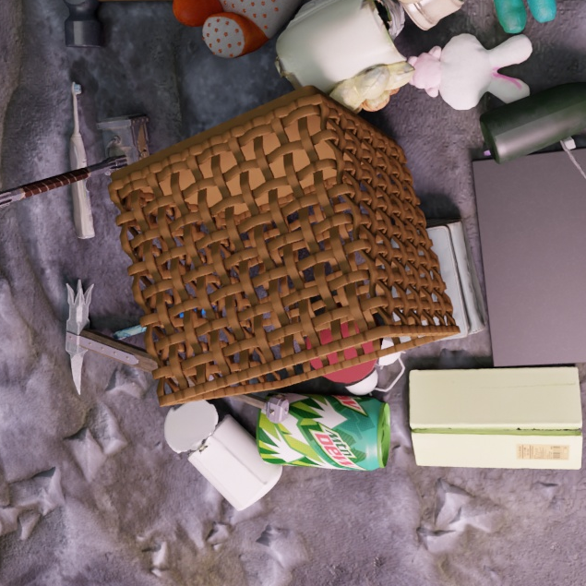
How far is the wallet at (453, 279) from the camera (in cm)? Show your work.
Edge pixels: (445, 221), (467, 335)
True span parallel to the image plane ≈ 12.8 cm
Span in the image = √((467 - 445)² + (335 - 221)²) = 116 px
Focal length ≈ 850 px
Depth = focal length · true span / span in the image = 850 · 12.8 / 116 = 93.8 cm
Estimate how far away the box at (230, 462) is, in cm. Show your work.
Edge pixels: (171, 409), (263, 496)
True span parallel to the image plane ≈ 15.3 cm
Span in the image = √((263 - 171)² + (496 - 409)²) = 127 px
Depth = focal length · true span / span in the image = 850 · 15.3 / 127 = 102.4 cm
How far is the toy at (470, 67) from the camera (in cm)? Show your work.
Edge pixels: (409, 83), (529, 86)
True span parallel to the image plane ≈ 12.2 cm
Span in the image = √((529 - 409)² + (86 - 83)²) = 120 px
Depth = focal length · true span / span in the image = 850 · 12.2 / 120 = 86.4 cm
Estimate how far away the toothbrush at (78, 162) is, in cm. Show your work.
Edge pixels: (71, 86), (85, 239)
True span parallel to the image plane ≈ 18.3 cm
Span in the image = √((85 - 71)² + (239 - 86)²) = 154 px
Depth = focal length · true span / span in the image = 850 · 18.3 / 154 = 101.0 cm
